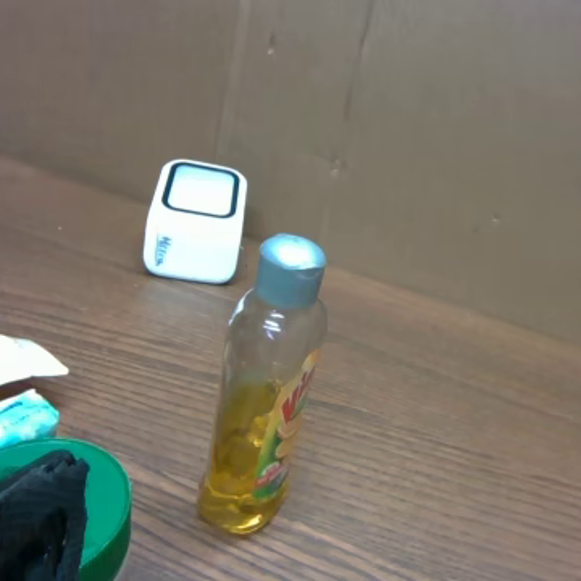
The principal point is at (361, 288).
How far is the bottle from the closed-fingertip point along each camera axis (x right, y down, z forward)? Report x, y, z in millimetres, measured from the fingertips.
[-38, -19, 144]
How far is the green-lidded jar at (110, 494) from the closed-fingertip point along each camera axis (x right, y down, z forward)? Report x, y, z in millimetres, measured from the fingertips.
[-93, 42, 98]
